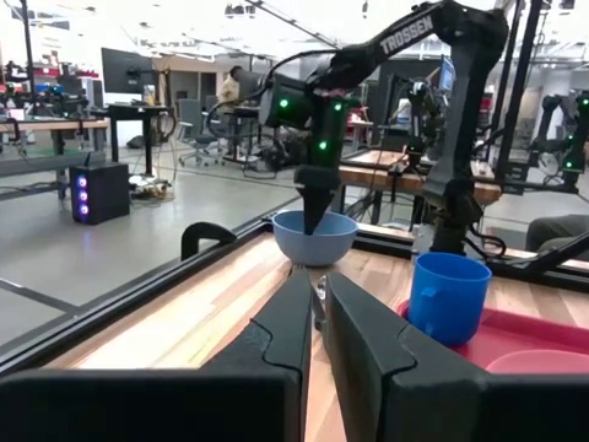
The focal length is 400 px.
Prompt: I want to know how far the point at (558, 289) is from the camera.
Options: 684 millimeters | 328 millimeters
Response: 684 millimeters

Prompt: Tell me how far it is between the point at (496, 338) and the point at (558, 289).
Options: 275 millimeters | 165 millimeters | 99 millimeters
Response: 275 millimeters

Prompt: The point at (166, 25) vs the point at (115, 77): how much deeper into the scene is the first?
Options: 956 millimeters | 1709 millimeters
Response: 1709 millimeters

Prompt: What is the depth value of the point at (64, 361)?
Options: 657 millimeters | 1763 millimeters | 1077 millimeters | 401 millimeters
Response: 401 millimeters

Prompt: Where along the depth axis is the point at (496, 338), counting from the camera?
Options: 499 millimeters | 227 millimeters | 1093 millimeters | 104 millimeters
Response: 499 millimeters

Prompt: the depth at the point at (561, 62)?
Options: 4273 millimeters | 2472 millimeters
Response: 4273 millimeters

